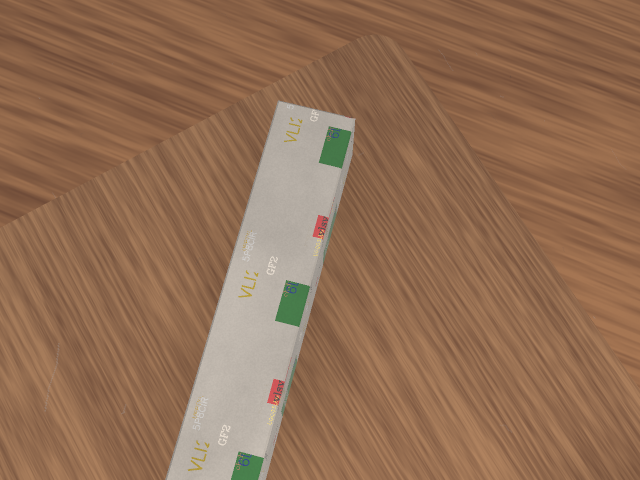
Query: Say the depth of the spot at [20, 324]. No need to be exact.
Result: About 49 centimetres.
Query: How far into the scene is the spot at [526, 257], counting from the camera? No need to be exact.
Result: About 50 centimetres.
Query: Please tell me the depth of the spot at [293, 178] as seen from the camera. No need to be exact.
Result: About 47 centimetres.
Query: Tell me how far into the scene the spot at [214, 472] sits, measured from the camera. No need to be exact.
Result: About 42 centimetres.
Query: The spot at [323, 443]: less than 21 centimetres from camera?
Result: No.
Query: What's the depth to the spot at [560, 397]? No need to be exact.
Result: About 48 centimetres.
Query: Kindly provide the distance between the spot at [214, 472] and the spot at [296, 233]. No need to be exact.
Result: About 11 centimetres.
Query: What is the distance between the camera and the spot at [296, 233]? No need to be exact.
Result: About 46 centimetres.
